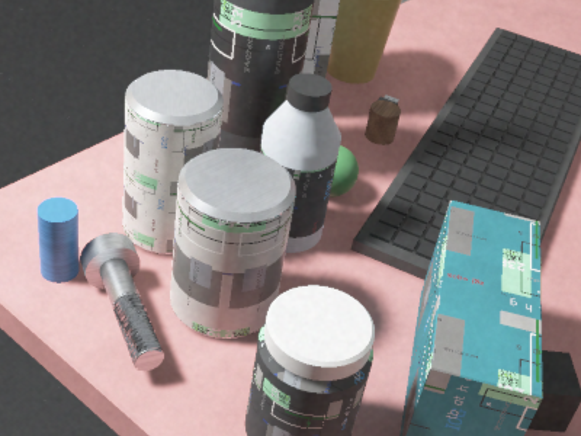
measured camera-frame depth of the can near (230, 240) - 53.3 centimeters
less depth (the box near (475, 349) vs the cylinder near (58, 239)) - the box
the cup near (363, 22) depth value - 82.3 centimeters
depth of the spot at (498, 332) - 50.4 centimeters
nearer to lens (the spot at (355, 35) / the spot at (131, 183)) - the spot at (131, 183)
